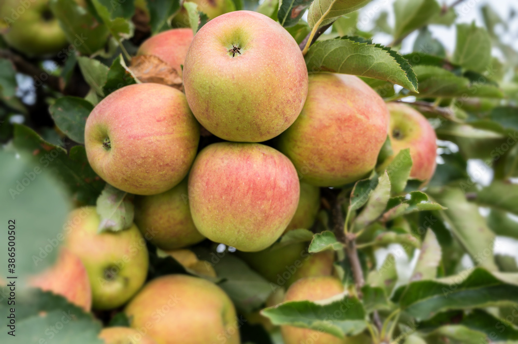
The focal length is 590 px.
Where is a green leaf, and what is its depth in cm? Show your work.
Pixel: (360, 60)
Edges: (308, 50), (413, 72)
Apparent size = √((413 - 308)² + (72 - 50)²) = 107 px
Real size ≈ 6.6 cm
Depth = focal length × real size / apparent size = 590 × 6.6 / 107 = 36.4 cm
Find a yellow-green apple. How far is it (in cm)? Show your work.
Pixel: (244, 77)
Edges: (227, 14), (263, 140)
Apparent size = √((263 - 227)² + (140 - 14)²) = 131 px
Real size ≈ 7.7 cm
Depth = focal length × real size / apparent size = 590 × 7.7 / 131 = 34.7 cm
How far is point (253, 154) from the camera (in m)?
0.360
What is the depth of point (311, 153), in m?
0.377
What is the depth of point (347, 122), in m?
0.375
